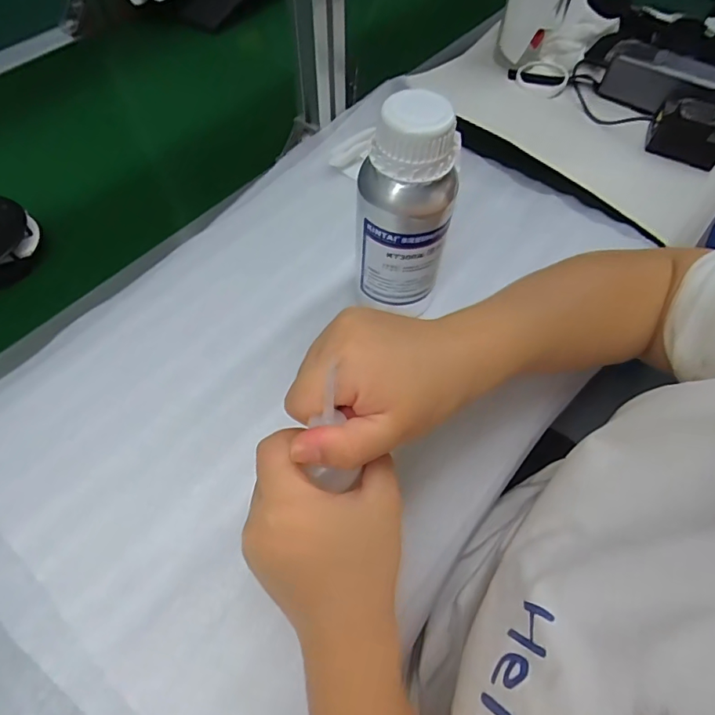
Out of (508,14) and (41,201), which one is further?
(41,201)

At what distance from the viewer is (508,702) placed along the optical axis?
223mm

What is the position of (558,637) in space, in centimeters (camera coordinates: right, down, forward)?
(9.3, 13.0, 22.4)

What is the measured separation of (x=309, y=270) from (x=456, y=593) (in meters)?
0.310

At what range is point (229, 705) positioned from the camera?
285mm

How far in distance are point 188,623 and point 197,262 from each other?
292 millimetres

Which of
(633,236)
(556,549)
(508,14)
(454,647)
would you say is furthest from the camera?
(508,14)

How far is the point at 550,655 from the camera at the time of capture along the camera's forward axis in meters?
0.221

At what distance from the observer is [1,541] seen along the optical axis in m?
0.327

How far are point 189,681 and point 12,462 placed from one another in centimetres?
19.6

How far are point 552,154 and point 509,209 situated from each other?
0.157 metres

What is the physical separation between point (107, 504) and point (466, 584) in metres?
0.283

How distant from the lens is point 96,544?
0.330m

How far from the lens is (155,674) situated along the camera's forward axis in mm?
296

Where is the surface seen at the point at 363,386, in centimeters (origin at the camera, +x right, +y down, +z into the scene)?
(0.3, 1.4, 23.0)

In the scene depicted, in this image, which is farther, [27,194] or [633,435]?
[27,194]

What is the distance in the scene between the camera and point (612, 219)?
1.639 feet

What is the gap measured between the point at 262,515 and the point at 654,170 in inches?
23.76

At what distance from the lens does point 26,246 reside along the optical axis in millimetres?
461

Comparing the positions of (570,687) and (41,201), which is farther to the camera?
(41,201)

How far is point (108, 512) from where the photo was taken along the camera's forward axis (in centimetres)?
34.0

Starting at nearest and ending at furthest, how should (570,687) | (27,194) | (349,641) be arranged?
(570,687)
(349,641)
(27,194)

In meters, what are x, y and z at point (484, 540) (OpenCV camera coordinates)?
(0.112, 0.161, 0.426)
